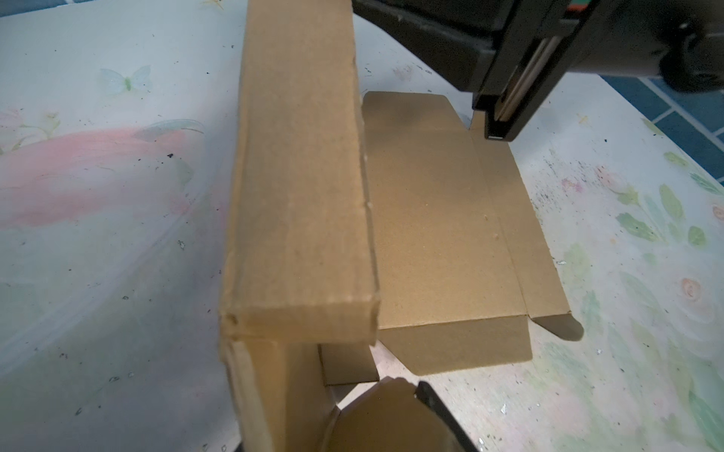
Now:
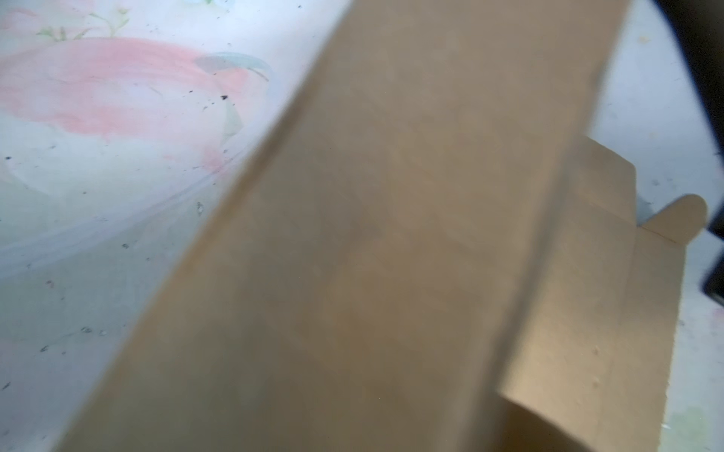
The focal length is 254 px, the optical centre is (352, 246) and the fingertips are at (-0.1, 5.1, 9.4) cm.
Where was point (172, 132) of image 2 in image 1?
[134, 195]
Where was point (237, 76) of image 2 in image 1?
[175, 136]
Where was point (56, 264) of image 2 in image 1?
[64, 337]
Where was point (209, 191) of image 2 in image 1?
[185, 229]
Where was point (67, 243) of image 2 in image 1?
[68, 316]
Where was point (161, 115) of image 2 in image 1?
[120, 185]
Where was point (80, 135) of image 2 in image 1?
[47, 225]
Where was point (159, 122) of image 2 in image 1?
[120, 191]
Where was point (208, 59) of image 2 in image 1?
[145, 131]
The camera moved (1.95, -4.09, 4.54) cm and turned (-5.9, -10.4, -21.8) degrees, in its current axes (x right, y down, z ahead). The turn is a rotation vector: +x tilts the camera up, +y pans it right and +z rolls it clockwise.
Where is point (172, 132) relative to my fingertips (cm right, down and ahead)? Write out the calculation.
Same point in image 1: (134, 195)
Lens distortion: small
Without the rotation = (134, 195) rotated by (5.9, 10.4, 21.8) degrees = (231, 111)
Shift in x = 231 − 172 = 59 px
Pixels from centre = 231 − 352 = -121 px
Depth = (focal length × move right − pixels from centre × move ahead) ÷ shift = (254 × 1.95 − (-121) × 4.54) ÷ 59 = (495.3 − (-549.34)) ÷ 59 = 1044.64 ÷ 59 = 17.7 cm
Right of the camera ≈ -12.6 cm
Down from the camera ≈ -7.5 cm
Offset = (right, down, depth) − fingertips = (-12.6, -7.5, 17.7) − (-0.1, 5.1, 9.4) = (-12.5, -12.6, 8.3) cm
Between the fingers? no
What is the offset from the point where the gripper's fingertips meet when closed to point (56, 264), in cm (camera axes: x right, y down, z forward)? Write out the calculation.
Same point in image 1: (64, 337)
Lens distortion: small
Without the rotation = (64, 337) rotated by (5.9, 10.4, 21.8) degrees = (148, 212)
Shift in x = 148 − 56 = 92 px
Pixels from centre = 148 − 352 = -204 px
Depth = (focal length × move right − pixels from centre × move ahead) ÷ shift = (254 × 1.95 − (-204) × 4.54) ÷ 92 = (495.3 − (-926.16)) ÷ 92 = 1421.46 ÷ 92 = 15.5 cm
Right of the camera ≈ -18.0 cm
Down from the camera ≈ 0.9 cm
Offset = (right, down, depth) − fingertips = (-18.0, 0.9, 15.5) − (-0.1, 5.1, 9.4) = (-17.9, -4.2, 6.1) cm
Between the fingers? no
